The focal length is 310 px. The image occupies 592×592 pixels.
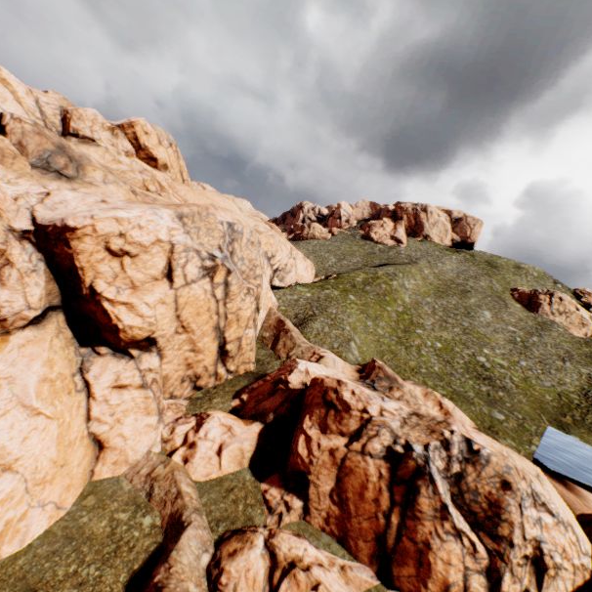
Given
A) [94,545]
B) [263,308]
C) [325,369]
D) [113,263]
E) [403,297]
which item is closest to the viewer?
[94,545]

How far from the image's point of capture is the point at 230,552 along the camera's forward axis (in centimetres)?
1480

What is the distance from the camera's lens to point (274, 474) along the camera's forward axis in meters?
20.4

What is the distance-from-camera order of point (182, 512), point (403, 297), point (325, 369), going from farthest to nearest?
1. point (403, 297)
2. point (325, 369)
3. point (182, 512)

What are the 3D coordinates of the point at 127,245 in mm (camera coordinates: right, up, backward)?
(-11001, 3276, -20173)

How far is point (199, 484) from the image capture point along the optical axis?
1888cm

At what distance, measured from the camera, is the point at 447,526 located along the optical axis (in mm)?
15949

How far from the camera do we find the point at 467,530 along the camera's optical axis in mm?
16048

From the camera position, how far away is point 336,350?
121 ft

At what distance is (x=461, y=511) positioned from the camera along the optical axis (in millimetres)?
17068

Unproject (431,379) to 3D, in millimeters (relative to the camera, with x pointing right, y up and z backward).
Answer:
(16491, -10204, -38511)

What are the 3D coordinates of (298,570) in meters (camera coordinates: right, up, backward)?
(0.10, -12.43, -14.17)

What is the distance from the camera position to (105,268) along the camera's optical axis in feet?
64.5

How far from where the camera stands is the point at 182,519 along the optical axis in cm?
1603

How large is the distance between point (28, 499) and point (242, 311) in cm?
1803

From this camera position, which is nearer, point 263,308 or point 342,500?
point 342,500

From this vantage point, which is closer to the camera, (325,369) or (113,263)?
(113,263)

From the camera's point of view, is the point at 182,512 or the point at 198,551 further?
the point at 182,512

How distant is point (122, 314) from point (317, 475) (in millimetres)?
15614

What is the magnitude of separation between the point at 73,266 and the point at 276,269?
99.9ft

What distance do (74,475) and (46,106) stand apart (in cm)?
4006

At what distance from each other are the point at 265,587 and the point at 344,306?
116 ft

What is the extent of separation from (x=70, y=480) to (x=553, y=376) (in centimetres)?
5390
